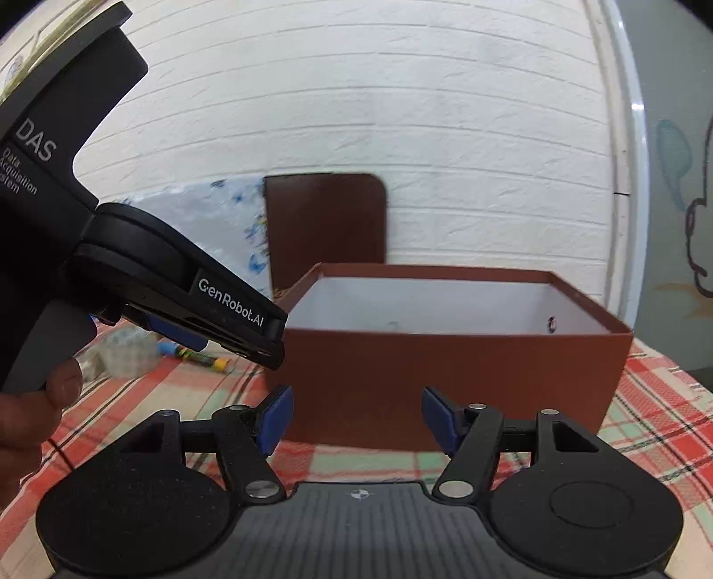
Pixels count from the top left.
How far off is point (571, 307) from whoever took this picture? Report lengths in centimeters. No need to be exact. 30
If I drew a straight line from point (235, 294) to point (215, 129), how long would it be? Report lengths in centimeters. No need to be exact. 59
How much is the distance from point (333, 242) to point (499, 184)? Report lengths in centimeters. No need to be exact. 32
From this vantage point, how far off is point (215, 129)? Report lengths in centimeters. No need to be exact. 52
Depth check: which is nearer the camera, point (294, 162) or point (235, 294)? point (235, 294)
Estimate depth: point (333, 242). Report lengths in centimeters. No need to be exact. 56
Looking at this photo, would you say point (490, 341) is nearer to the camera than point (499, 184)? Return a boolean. True
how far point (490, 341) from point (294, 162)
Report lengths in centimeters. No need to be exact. 49
